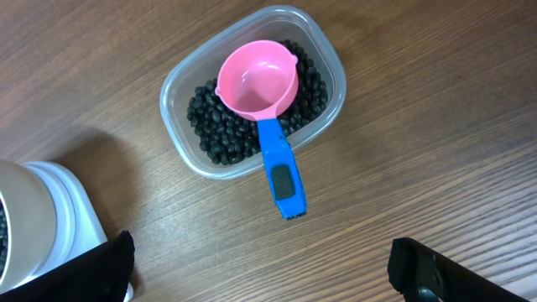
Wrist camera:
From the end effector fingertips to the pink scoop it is 19.7 centimetres.
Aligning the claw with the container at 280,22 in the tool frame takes 1.2 centimetres to the right and 7.5 centimetres up.
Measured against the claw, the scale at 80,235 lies left.
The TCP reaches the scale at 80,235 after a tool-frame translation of 22.6 centimetres to the left, 15.9 centimetres down and 18.2 centimetres forward.
